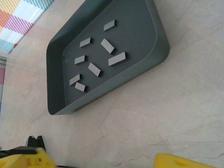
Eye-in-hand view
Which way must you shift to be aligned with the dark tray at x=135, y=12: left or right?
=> Right.
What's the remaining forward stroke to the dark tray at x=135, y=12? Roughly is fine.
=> Approx. 0.28m.
